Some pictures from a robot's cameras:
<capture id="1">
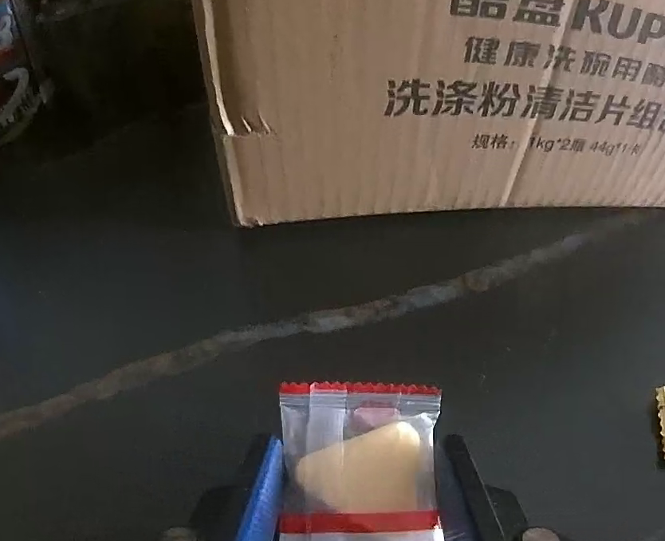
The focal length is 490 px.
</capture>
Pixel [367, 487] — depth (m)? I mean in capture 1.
0.111
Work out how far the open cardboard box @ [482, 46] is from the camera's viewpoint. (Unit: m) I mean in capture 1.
0.126
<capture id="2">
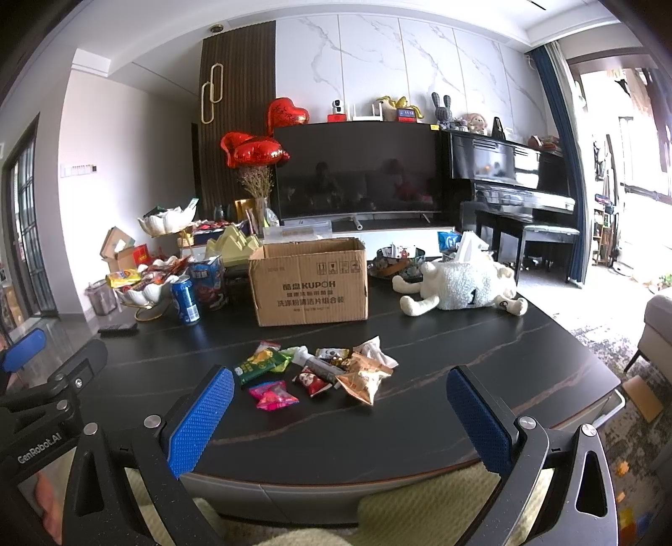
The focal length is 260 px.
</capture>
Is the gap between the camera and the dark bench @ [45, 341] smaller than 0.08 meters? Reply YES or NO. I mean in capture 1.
NO
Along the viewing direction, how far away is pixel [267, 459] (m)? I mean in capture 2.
0.254
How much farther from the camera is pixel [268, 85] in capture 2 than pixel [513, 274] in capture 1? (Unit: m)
1.322
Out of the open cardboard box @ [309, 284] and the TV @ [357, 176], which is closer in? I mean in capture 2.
open cardboard box
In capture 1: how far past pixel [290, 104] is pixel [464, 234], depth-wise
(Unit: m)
0.041
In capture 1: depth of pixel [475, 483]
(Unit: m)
0.092
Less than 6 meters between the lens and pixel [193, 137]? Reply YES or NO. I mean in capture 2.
YES
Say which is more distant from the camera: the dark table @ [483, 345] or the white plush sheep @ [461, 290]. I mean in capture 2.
white plush sheep
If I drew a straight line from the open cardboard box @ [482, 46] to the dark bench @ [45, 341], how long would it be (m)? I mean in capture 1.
0.170
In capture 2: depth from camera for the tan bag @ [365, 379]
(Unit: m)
0.338
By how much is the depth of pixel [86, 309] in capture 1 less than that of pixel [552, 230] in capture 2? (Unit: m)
1.244
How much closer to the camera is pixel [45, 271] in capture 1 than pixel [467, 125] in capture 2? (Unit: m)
1.419
